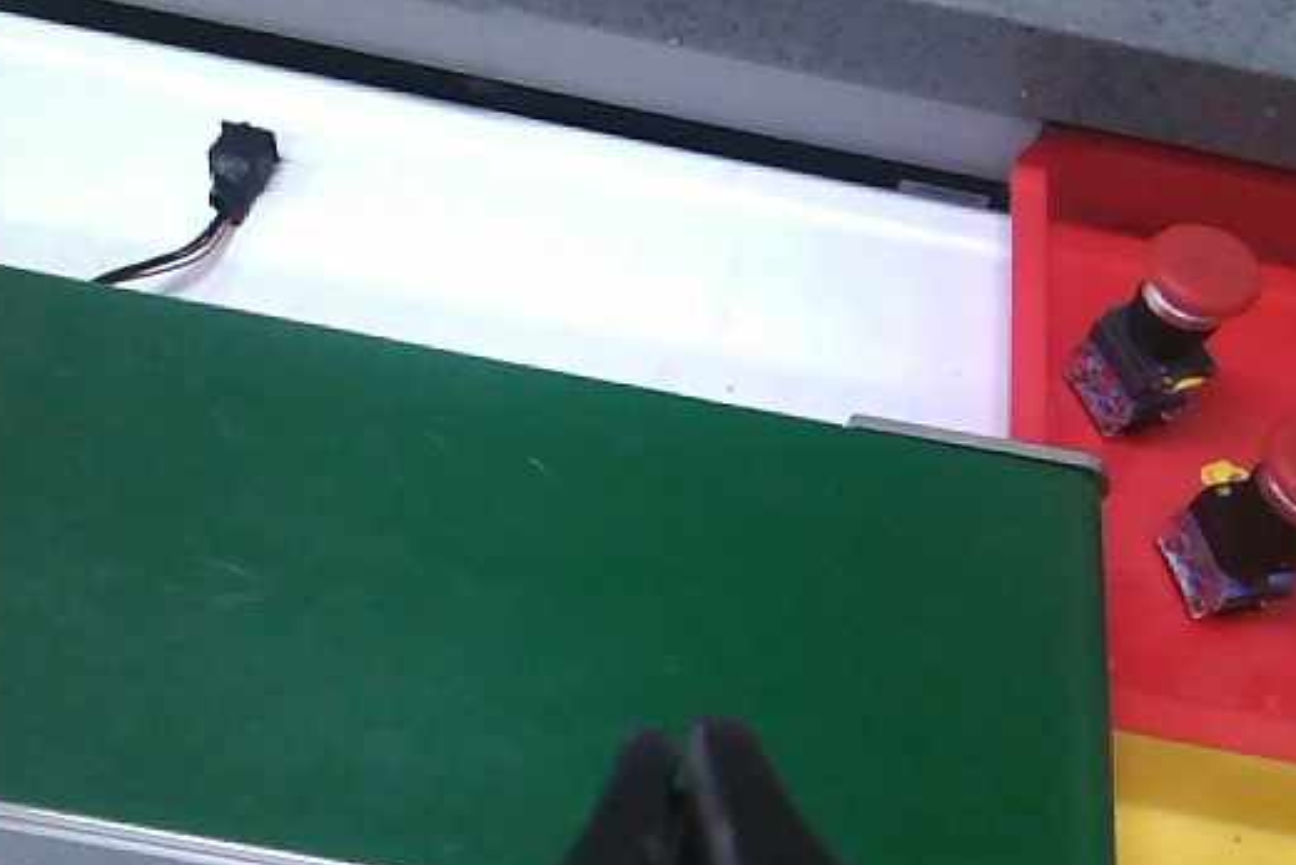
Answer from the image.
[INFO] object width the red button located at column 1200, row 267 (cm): 3.5
